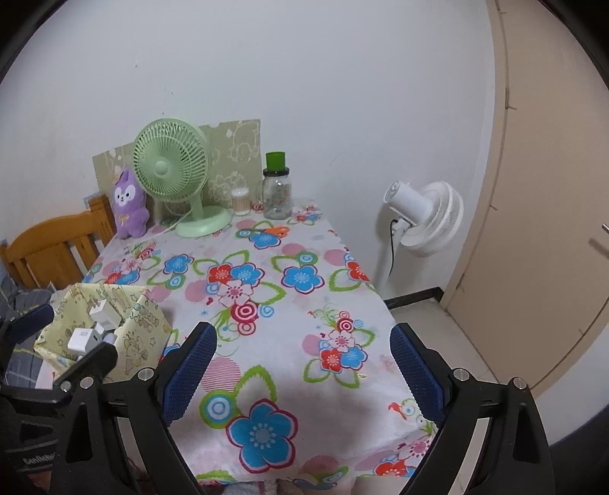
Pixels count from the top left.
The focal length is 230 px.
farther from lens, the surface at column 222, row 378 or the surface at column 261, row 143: the surface at column 261, row 143
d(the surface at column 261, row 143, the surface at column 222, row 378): 64 cm
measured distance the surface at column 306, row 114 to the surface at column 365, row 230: 51 cm
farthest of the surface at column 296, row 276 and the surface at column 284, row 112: the surface at column 284, row 112
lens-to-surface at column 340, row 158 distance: 73 cm
